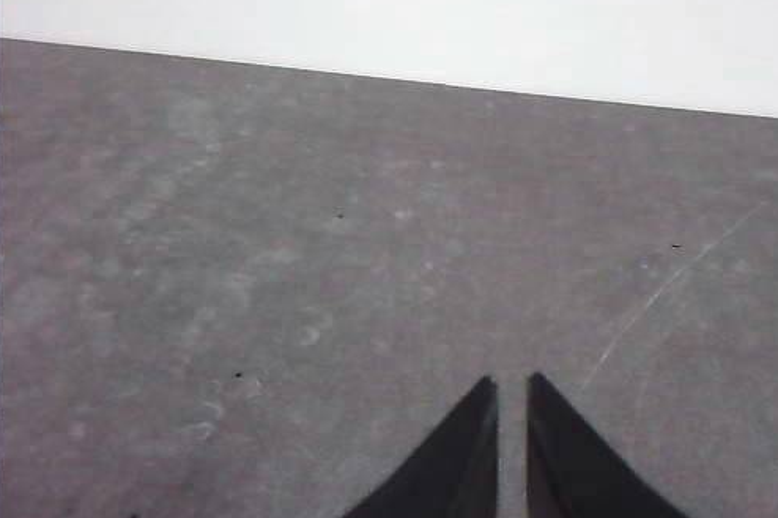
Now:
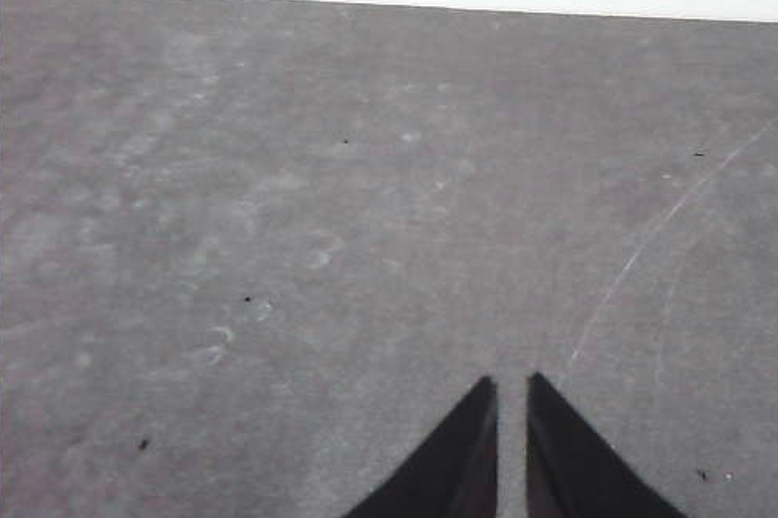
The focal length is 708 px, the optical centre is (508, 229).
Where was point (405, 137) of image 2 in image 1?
[398, 215]
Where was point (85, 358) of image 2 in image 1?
[80, 428]
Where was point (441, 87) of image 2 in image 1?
[435, 165]
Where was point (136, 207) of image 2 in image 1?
[135, 275]
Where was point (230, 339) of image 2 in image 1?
[220, 415]
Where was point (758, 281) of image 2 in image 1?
[726, 377]
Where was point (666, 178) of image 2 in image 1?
[644, 268]
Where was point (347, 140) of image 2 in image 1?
[342, 215]
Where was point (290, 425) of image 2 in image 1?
[274, 507]
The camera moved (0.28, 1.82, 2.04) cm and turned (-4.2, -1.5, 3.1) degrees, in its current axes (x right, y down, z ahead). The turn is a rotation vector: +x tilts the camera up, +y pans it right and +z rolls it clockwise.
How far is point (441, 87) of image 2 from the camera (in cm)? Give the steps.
Match in image 1: (435, 165)
Lens distortion: small
With the camera's turn undone = (435, 165) rotated by (4.2, 1.5, -3.1) degrees = (448, 116)
Shift in y = 116 − 87 = 29 px
Pixels from centre = 116 − 229 = -113 px
Depth = (focal length × move down − pixels from centre × move ahead) ÷ shift = (708 × 1.82 − (-113) × 2.04) ÷ 29 = (1288.56 − (-230.52)) ÷ 29 = 1519.08 ÷ 29 = 52.4 cm
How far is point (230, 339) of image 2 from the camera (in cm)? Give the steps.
Match in image 1: (220, 415)
Lens distortion: small
With the camera's turn undone = (220, 415) rotated by (4.2, 1.5, -3.1) degrees = (255, 373)
Shift in y = 373 − 339 = 34 px
Pixels from centre = 373 − 229 = 144 px
Depth = (focal length × move down − pixels from centre × move ahead) ÷ shift = (708 × 1.82 − 144 × 2.04) ÷ 34 = (1288.56 − 293.76) ÷ 34 = 994.8 ÷ 34 = 29.3 cm
